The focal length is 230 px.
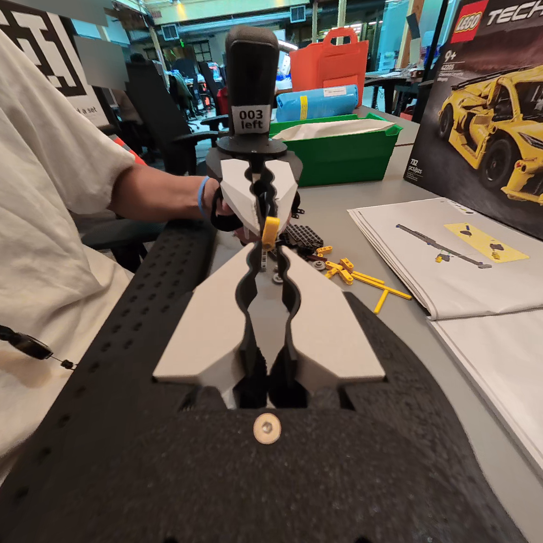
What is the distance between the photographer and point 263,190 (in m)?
0.227

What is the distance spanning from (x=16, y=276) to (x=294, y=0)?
7.529 metres

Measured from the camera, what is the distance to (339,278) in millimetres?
300

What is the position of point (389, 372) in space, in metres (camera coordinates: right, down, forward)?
(0.034, 0.029, 0.065)

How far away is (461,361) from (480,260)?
0.159m

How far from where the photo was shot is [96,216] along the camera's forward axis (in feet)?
1.982

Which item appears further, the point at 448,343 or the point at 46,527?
the point at 448,343

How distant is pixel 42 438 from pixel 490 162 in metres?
0.608

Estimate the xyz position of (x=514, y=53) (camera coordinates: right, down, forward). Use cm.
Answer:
(31.5, -28.2, 29.4)

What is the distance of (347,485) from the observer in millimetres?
42

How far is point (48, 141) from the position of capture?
293 mm

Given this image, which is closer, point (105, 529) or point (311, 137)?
point (105, 529)

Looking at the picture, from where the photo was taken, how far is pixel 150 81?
1.198m

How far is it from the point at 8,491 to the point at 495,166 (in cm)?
62.2

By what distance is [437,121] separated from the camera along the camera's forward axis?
1.330ft

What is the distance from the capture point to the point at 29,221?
0.231m

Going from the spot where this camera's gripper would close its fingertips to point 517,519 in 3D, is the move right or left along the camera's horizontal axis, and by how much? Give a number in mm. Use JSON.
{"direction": "right", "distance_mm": 145}

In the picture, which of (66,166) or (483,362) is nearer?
(483,362)

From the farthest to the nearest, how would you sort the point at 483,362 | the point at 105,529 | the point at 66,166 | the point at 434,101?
1. the point at 434,101
2. the point at 66,166
3. the point at 483,362
4. the point at 105,529

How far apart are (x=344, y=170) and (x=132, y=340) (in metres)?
0.498

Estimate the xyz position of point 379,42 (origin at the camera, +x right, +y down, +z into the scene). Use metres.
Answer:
(2.270, -4.804, 4.780)

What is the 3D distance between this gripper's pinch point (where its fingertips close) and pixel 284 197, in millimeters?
48

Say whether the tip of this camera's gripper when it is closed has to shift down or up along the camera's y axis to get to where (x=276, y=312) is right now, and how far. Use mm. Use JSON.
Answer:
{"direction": "down", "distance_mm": 63}

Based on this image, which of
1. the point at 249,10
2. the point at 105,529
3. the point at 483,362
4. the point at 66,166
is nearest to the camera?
the point at 105,529

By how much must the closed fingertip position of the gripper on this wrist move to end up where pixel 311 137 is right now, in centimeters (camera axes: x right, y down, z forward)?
(8.2, -25.5, 30.7)

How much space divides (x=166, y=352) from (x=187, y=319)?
1.4cm

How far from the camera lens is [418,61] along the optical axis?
2.554m
